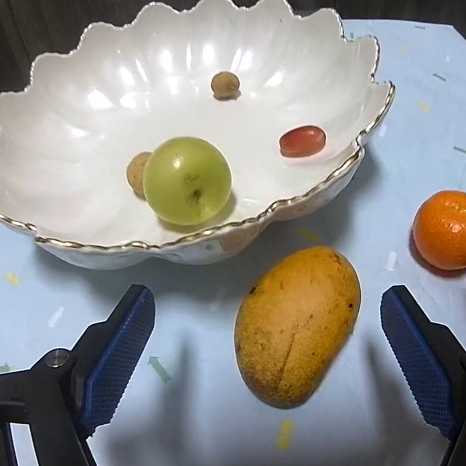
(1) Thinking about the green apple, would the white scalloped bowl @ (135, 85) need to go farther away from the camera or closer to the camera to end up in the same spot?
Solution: closer
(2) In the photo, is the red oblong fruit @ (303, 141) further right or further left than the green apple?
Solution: right
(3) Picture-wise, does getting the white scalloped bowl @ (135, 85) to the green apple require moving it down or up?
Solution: down
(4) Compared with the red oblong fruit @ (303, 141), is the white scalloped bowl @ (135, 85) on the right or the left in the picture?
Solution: left
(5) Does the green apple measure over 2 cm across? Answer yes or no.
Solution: yes
